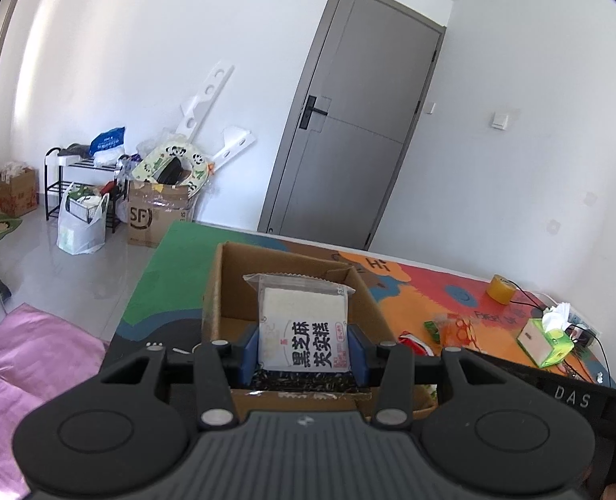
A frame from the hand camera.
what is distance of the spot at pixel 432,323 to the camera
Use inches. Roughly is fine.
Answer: 18 in
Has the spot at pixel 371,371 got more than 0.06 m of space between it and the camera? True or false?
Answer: true
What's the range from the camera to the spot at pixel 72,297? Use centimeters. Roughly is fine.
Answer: 108 cm
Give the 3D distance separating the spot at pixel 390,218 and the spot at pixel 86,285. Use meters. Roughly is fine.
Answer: 1.94 m
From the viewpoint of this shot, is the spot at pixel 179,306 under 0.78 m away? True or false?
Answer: true
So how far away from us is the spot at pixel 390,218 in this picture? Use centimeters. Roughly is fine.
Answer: 204 cm
